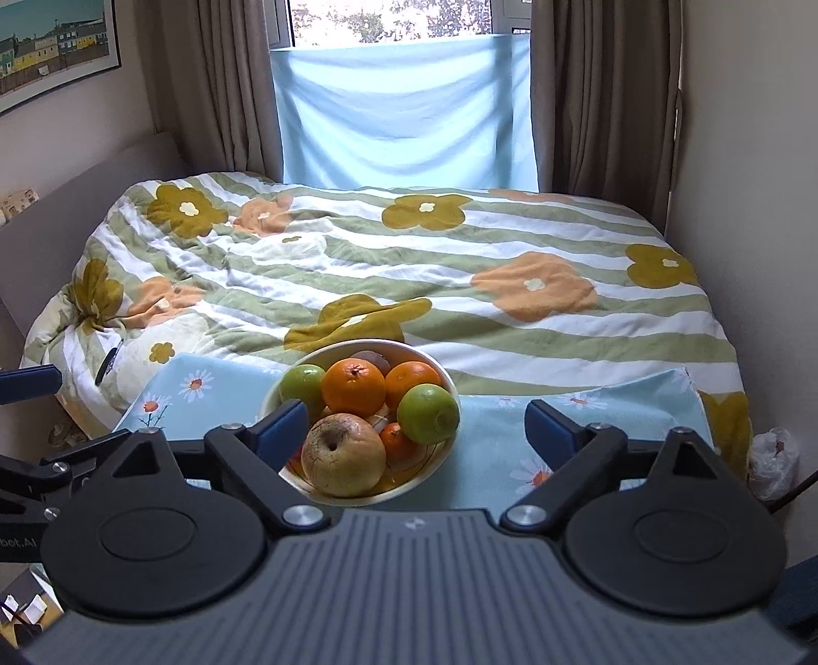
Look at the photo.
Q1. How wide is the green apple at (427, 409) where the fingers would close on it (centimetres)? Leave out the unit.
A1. 5.2

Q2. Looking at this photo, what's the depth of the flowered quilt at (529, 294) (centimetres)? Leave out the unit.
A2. 79.6

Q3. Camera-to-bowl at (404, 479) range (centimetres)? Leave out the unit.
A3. 30.6

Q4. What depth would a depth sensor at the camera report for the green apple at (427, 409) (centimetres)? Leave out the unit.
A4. 30.3

